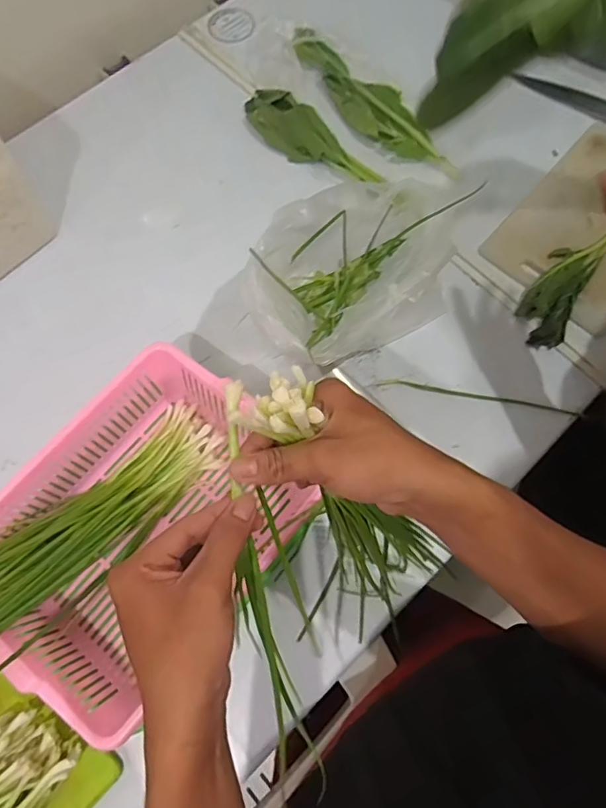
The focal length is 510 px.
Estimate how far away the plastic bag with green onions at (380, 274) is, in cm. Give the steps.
Edges: (248, 279), (484, 185)
Real size ~ 29.6 cm
Size in the image = sqrt((484 - 248)**2 + (279 - 185)**2) = 254 px
Depth = focal length * real size / size in the image = 510 * 29.6 / 254 = 59.4 cm
